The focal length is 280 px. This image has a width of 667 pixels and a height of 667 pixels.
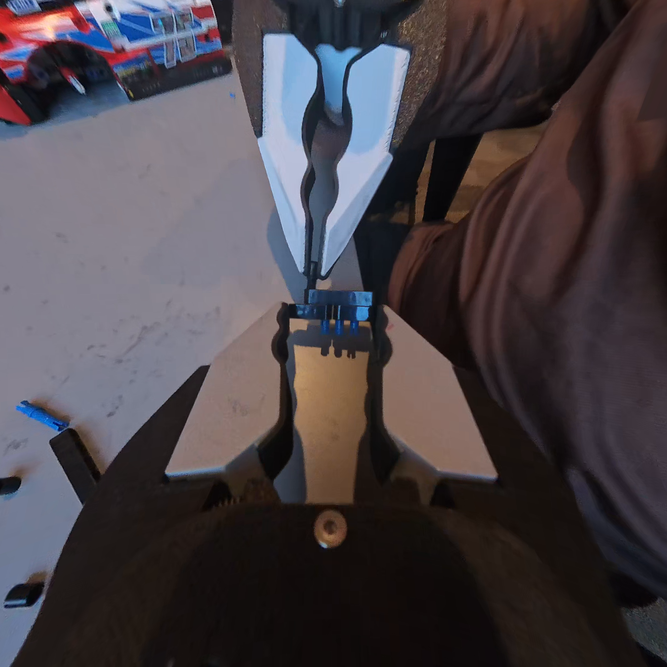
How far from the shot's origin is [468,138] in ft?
1.113

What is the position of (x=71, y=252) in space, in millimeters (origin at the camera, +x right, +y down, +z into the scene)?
(-166, -51, 177)

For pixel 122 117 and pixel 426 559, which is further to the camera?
pixel 122 117

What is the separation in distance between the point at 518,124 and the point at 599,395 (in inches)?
12.25

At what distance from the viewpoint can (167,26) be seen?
22.4 centimetres

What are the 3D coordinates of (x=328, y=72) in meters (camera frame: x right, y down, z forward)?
(-0.003, -0.132, 0.142)

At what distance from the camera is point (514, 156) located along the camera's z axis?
134.6cm

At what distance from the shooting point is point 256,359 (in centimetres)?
9.5

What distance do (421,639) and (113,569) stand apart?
51 mm

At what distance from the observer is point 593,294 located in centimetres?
14.4

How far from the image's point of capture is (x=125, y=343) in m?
0.159

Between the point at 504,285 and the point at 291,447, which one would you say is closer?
the point at 291,447

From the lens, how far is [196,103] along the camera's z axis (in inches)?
9.56

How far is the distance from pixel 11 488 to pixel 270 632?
0.534 ft

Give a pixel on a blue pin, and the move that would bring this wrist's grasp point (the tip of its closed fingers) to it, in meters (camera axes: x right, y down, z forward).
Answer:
(41, 415), offset (-0.143, 0.055, -0.015)

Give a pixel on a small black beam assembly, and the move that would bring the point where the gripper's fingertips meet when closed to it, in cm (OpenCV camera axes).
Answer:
[339,303], offset (0.3, -0.1, -0.5)

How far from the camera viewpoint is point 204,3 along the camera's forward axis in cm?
22.9

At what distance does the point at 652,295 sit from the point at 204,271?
0.777 feet
